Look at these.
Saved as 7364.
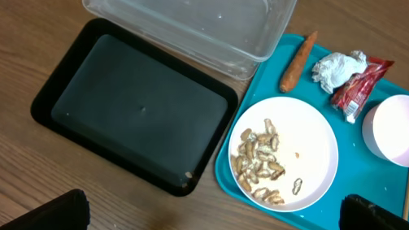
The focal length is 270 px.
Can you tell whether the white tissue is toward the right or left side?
Right.
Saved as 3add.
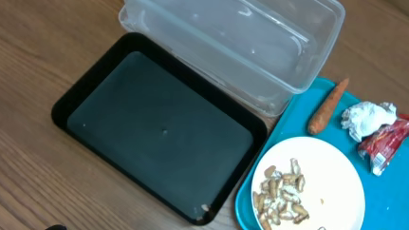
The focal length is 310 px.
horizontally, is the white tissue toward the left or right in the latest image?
Right.
